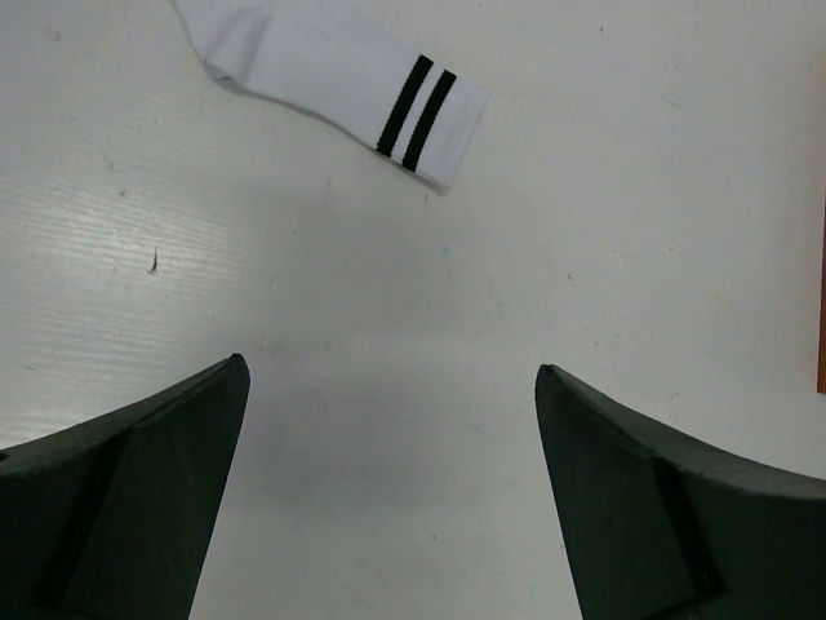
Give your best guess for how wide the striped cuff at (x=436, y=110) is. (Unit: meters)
0.05 m
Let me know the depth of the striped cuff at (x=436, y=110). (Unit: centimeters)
32 cm
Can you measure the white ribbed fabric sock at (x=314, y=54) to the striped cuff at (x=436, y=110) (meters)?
0.08 m
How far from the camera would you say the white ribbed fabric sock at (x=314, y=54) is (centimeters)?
29 cm
